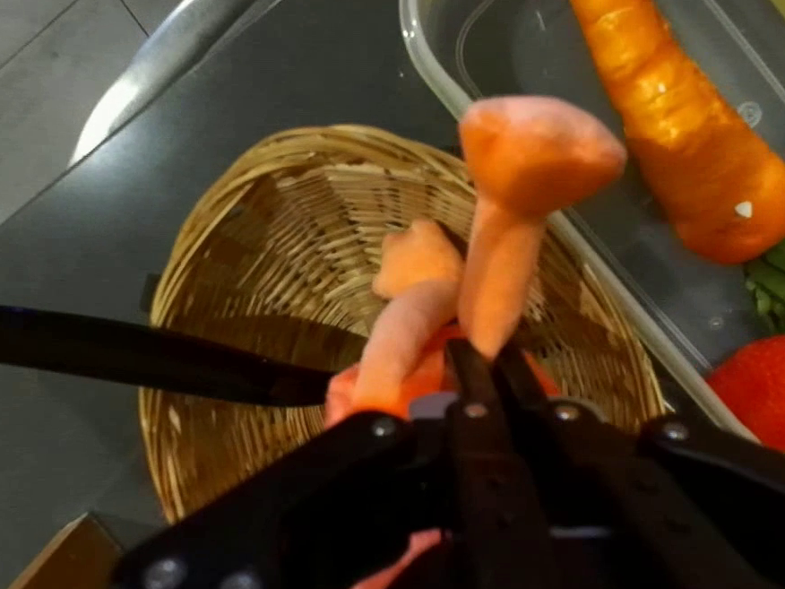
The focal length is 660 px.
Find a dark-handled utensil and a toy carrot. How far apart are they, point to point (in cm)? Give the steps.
Dark-handled utensil: pixel (107, 348), depth ~ 20.6 cm
Toy carrot: pixel (689, 165), depth ~ 21.5 cm
Gap in the image plane ~ 19.6 cm
Depth gap = 21.5 - 20.6 = 0.9 cm
Distance = sqrt(gap in the image plane**2 + depth gap**2) = sqrt(19.6**2 + 0.9**2) = 19.6 cm
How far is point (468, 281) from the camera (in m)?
0.159
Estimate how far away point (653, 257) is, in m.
0.256
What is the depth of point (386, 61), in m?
0.250
